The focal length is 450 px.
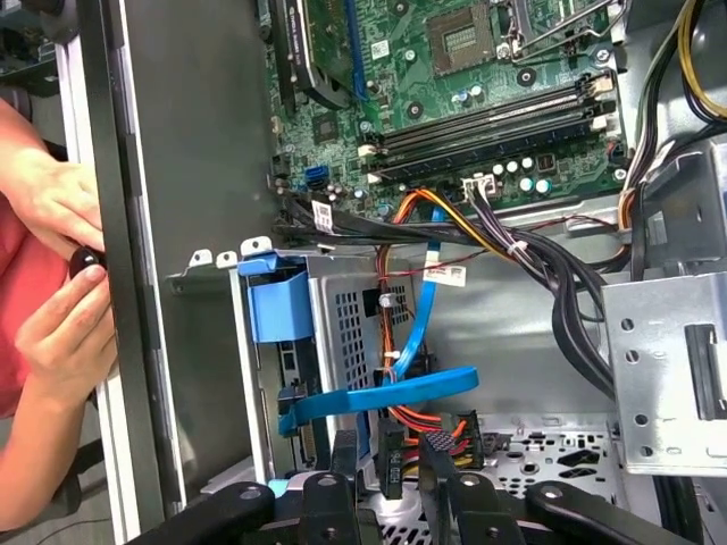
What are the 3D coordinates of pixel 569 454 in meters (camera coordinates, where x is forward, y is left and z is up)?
(0.258, -0.120, -0.102)

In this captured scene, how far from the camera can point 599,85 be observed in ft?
0.832

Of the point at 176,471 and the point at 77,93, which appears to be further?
the point at 77,93

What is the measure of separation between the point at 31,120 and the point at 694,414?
36.17 inches

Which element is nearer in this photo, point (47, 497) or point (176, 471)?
point (176, 471)

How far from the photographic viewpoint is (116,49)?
225mm

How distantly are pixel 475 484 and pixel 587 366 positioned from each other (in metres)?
0.094

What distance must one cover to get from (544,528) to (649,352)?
6.9 centimetres

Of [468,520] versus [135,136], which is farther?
[135,136]

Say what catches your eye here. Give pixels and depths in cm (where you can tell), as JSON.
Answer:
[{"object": "case wall", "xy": [193, 227], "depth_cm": 26.1}, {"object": "blue flat cable", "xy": [393, 392]}]

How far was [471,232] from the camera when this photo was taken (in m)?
0.250

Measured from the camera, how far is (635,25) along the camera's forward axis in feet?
0.862

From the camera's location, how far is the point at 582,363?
0.182 metres

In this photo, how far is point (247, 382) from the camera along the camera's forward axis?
0.215 meters

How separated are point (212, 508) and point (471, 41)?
309 mm

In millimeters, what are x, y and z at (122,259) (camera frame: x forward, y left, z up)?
(221, 118, 9)

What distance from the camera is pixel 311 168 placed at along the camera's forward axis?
346 millimetres

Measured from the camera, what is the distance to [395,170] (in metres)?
0.302
